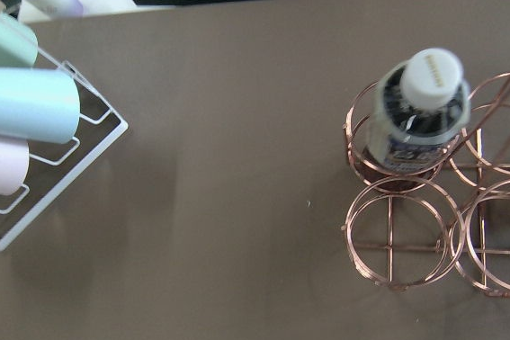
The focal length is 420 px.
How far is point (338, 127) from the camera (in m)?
0.49
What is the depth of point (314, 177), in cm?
48.3
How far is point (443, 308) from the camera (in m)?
0.41
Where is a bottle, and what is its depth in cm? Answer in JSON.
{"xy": [420, 98], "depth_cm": 30.0}
